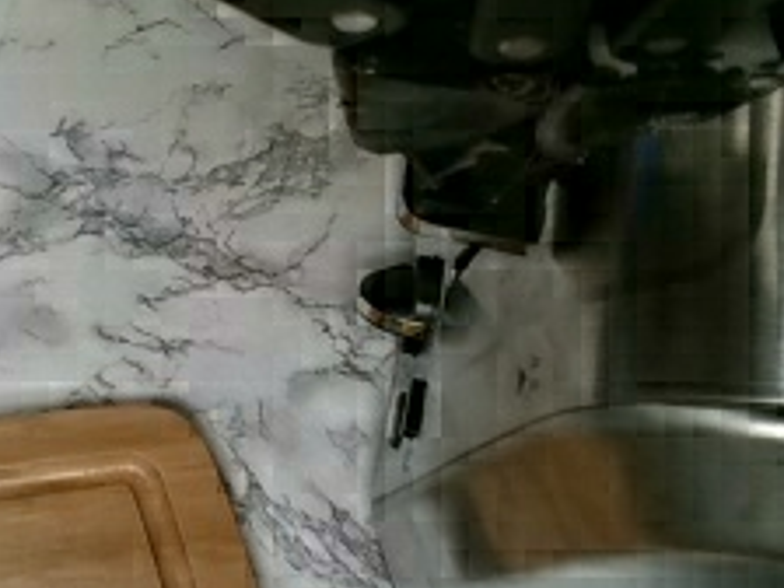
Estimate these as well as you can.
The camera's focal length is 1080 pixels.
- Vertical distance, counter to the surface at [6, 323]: 0 millimetres
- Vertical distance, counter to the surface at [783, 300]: 179 millimetres
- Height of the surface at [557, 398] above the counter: 151 millimetres
